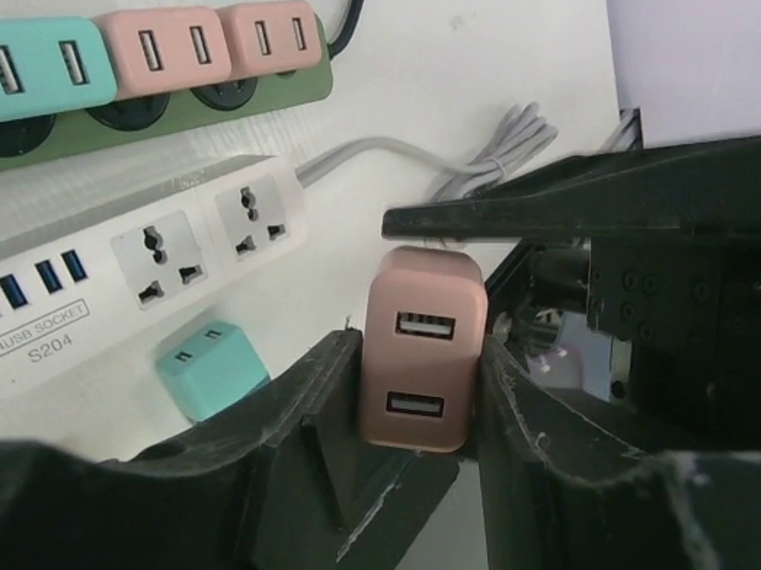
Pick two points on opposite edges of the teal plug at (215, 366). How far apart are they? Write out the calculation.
True size ≈ 4.3 cm
Opposite edges: (172, 394), (251, 345)
Apparent size = √((251 - 172)² + (394 - 345)²) = 93 px
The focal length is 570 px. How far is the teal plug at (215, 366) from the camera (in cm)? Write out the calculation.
Depth = focal length · true size / apparent size = 570 · 4.3 / 93 = 26.4 cm
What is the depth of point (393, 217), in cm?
14.6
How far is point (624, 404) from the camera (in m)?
0.192
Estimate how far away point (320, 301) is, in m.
0.356
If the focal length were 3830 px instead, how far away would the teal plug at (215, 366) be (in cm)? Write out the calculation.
Depth = focal length · true size / apparent size = 3830 · 4.3 / 93 = 177.1 cm
